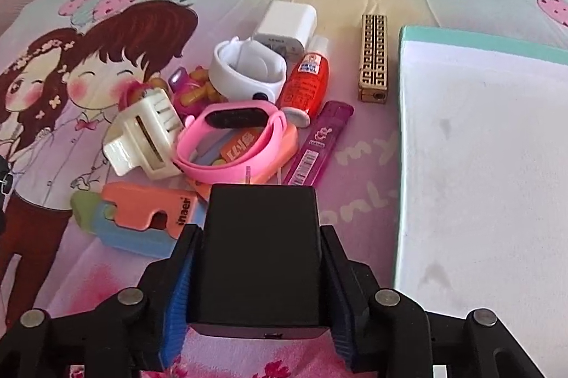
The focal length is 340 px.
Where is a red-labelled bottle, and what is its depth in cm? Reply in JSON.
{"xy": [310, 82], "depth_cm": 21.9}
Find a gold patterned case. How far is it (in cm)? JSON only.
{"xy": [373, 57], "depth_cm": 22.3}
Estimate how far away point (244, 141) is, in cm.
20.3
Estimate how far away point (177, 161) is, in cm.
18.8
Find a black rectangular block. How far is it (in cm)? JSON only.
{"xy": [262, 252], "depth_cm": 9.8}
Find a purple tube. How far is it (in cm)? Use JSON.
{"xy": [320, 150], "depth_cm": 20.2}
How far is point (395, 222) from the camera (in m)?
0.176
